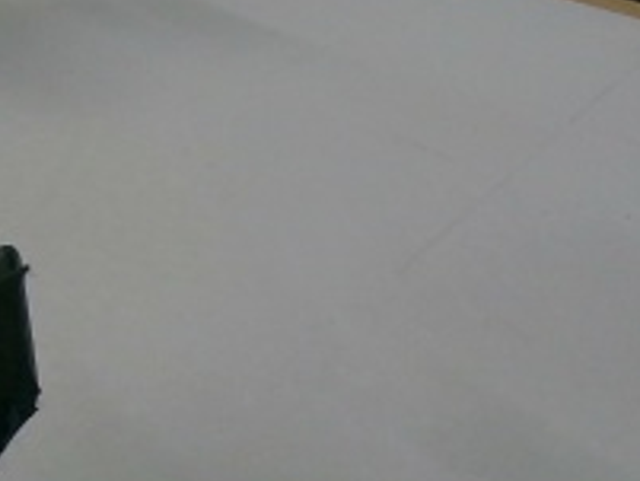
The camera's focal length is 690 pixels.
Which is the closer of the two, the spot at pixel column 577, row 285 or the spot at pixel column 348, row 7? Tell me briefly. The spot at pixel column 577, row 285, it seems.
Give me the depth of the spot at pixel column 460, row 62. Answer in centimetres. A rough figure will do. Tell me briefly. Looks like 34 centimeters.
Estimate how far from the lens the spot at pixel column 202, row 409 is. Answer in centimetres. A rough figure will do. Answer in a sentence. The depth is 16 centimeters.
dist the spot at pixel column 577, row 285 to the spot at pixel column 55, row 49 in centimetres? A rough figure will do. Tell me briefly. Approximately 25 centimeters.
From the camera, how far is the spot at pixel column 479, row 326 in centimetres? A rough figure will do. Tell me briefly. Depth: 19 centimeters.
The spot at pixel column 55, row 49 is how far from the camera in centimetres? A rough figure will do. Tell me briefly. Roughly 32 centimeters.
